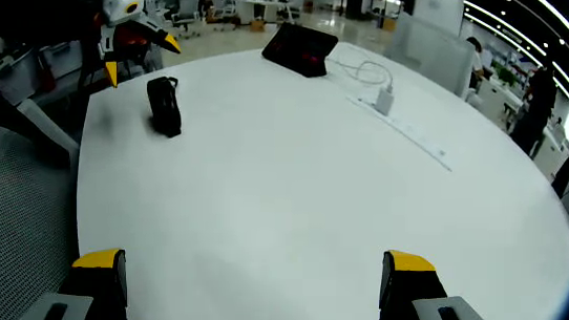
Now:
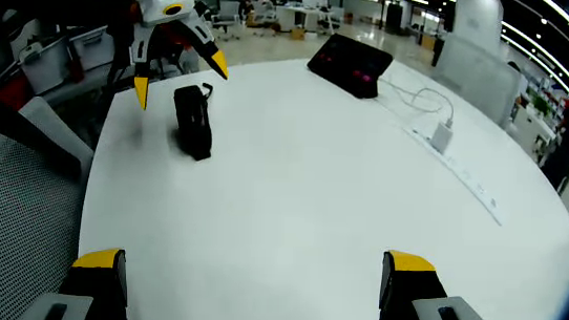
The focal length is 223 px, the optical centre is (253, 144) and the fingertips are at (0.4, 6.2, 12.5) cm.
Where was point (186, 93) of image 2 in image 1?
[157, 83]
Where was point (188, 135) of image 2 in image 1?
[160, 118]
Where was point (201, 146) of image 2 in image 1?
[172, 125]
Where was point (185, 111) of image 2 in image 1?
[157, 97]
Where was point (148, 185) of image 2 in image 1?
[130, 171]
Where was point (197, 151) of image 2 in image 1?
[169, 129]
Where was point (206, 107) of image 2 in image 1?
[174, 93]
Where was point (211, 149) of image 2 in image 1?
[181, 126]
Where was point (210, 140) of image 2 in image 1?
[179, 119]
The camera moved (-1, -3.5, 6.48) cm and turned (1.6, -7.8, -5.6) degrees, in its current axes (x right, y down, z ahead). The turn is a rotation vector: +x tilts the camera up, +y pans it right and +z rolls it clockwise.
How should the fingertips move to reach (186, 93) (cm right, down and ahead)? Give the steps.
Match in image 1: (157, 83)
Lens distortion: too large to triangulate
Depth by eye ≈ 32.0 cm
Right of the camera ≈ -10.2 cm
Down from the camera ≈ -7.6 cm
From the fingertips = (right, down, depth) - fingertips = (-10.2, -7.6, 32.0) - (0.4, 6.2, 12.5) = (-10.6, -13.8, 19.5) cm
Between the fingers? no
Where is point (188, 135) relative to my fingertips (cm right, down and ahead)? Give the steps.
Match in image 1: (160, 118)
Lens distortion: too large to triangulate
Depth by eye ≈ 31.7 cm
Right of the camera ≈ -9.6 cm
Down from the camera ≈ -1.2 cm
From the fingertips = (right, down, depth) - fingertips = (-9.6, -1.2, 31.7) - (0.4, 6.2, 12.5) = (-10.0, -7.4, 19.2) cm
Between the fingers? no
